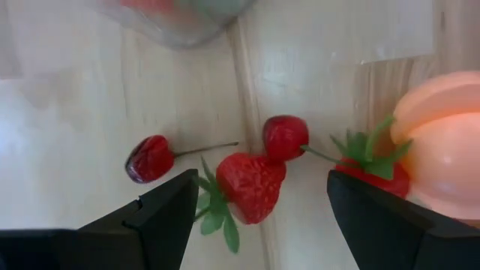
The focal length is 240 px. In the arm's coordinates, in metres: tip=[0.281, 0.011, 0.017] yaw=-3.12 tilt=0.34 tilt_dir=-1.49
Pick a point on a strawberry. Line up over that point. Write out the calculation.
Strawberry: pixel (251, 186)
Going straight down, the gripper lands at: (264, 180)
Gap right in the image ≈ -0.006 m
Gap up in the image ≈ -0.003 m
Image right, in the arm's axes = (cos(yaw), sin(yaw)) = (cos(-3.12), sin(-3.12)) = (-1.000, -0.022)
Image up, in the arm's axes = (-sin(yaw), cos(yaw)) = (0.022, -1.000)
Move = gap right · image right + gap up · image up = -0.006 · (-1.000, -0.022) + (-0.003) · (0.022, -1.000) = (0.006, 0.003) m
Target = tip + move = (0.281, 0.011) + (0.006, 0.003) = (0.287, 0.014) m
Length of the move = √(0.006² + 0.003²) = 0.007 m
Lined up before moving (within 0.02 m)? 0.007 < 0.02, so yes
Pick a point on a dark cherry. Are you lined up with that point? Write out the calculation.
Dark cherry: pixel (151, 158)
Going straight down, the gripper lands at: (264, 180)
Gap right in the image ≈ -0.052 m
Gap up in the image ≈ 0.009 m
Image right, in the arm's axes = (cos(yaw), sin(yaw)) = (cos(-3.12), sin(-3.12)) = (-1.000, -0.022)
Image up, in the arm's axes = (-sin(yaw), cos(yaw)) = (0.022, -1.000)
Move = gap right · image right + gap up · image up = -0.052 · (-1.000, -0.022) + 0.009 · (0.022, -1.000) = (0.052, -0.008) m
Target = tip + move = (0.281, 0.011) + (0.052, -0.008) = (0.333, 0.003) m
Length of the move = √(0.052² + (-0.008)²) = 0.053 m
Lined up (within 0.02 m)? 0.053 ≥ 0.02, so no
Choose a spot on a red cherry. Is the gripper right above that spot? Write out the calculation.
Red cherry: pixel (285, 136)
Going straight down, the gripper lands at: (264, 180)
Gap right in the image ≈ 0.009 m
Gap up in the image ≈ 0.019 m
Image right, in the arm's axes = (cos(yaw), sin(yaw)) = (cos(-3.12), sin(-3.12)) = (-1.000, -0.022)
Image up, in the arm's axes = (-sin(yaw), cos(yaw)) = (0.022, -1.000)
Move = gap right · image right + gap up · image up = 0.009 · (-1.000, -0.022) + 0.019 · (0.022, -1.000) = (-0.009, -0.019) m
Target = tip + move = (0.281, 0.011) + (-0.009, -0.019) = (0.272, -0.008) m
Length of the move = √((-0.009)² + (-0.019)²) = 0.021 m
Lined up (within 0.02 m)? 0.021 ≥ 0.02, so no
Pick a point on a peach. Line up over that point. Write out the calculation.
Peach: pixel (442, 142)
Going straight down, the gripper lands at: (264, 180)
Gap right in the image ≈ 0.069 m
Gap up in the image ≈ 0.017 m
Image right, in the arm's axes = (cos(yaw), sin(yaw)) = (cos(-3.12), sin(-3.12)) = (-1.000, -0.022)
Image up, in the arm's axes = (-sin(yaw), cos(yaw)) = (0.022, -1.000)
Move = gap right · image right + gap up · image up = 0.069 · (-1.000, -0.022) + 0.017 · (0.022, -1.000) = (-0.069, -0.019) m
Target = tip + move = (0.281, 0.011) + (-0.069, -0.019) = (0.212, -0.008) m
Length of the move = √((-0.069)² + (-0.019)²) = 0.072 m
Lined up before moving (within 0.02 m)? 0.072 ≥ 0.02, so no
